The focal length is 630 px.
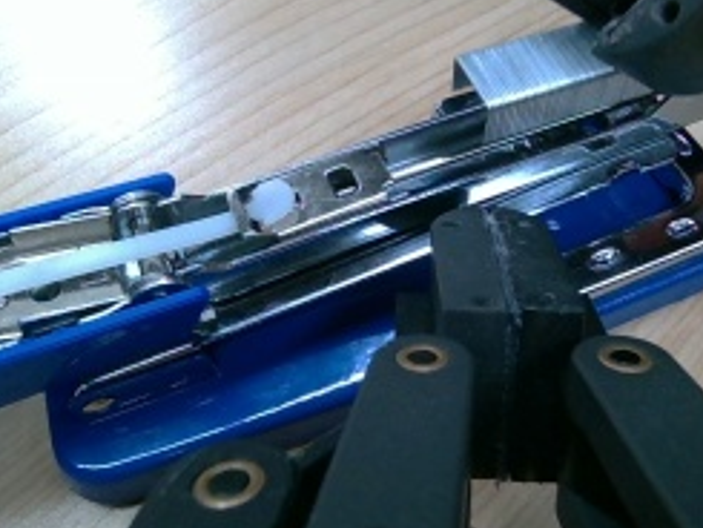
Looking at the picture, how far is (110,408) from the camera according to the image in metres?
0.103

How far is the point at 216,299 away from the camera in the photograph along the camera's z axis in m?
0.100

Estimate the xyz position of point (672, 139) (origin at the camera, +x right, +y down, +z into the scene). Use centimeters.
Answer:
(6.5, -2.5, 12.0)

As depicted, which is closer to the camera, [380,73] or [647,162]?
[647,162]

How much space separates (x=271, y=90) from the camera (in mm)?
160

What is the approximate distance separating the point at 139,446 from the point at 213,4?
130mm

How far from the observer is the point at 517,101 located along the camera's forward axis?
0.311 ft

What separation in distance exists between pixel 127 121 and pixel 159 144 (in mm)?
12

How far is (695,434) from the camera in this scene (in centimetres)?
4.3

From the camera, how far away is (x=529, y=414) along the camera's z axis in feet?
0.205

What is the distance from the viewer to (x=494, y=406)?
6.3 centimetres

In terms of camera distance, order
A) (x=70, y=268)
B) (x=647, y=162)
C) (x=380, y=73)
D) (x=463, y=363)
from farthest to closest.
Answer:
(x=380, y=73) > (x=647, y=162) > (x=70, y=268) > (x=463, y=363)

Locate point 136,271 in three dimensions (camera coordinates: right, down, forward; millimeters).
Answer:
(-31, 1, 94)

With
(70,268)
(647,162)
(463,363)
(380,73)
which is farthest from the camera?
(380,73)

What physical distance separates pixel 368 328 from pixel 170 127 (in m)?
0.078

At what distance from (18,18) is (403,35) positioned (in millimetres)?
106

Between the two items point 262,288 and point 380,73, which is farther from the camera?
point 380,73

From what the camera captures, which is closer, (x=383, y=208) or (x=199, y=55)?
(x=383, y=208)

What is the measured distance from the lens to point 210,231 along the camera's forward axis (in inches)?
3.85

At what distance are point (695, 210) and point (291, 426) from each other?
8.4cm

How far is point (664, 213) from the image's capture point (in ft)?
0.370

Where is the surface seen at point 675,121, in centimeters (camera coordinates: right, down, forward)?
(6.5, -2.8, 11.7)

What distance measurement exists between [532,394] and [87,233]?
7.1cm
